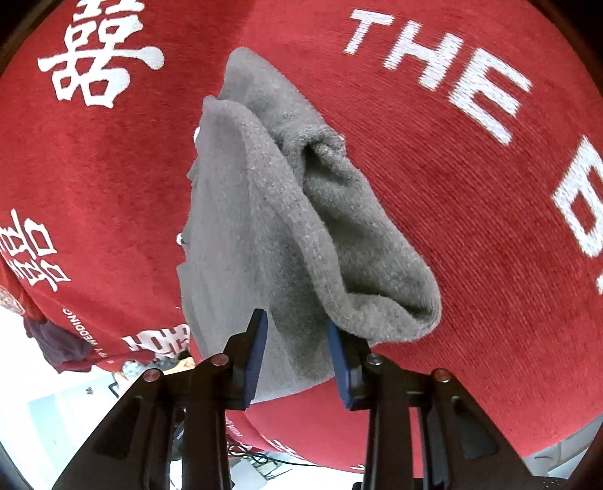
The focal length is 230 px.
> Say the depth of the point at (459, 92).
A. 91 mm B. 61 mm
B.
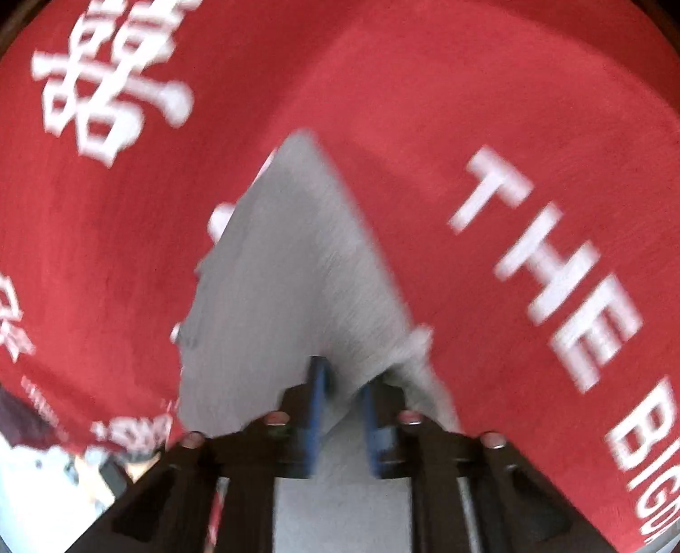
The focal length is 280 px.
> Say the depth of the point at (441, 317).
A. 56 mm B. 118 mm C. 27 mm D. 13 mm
B.
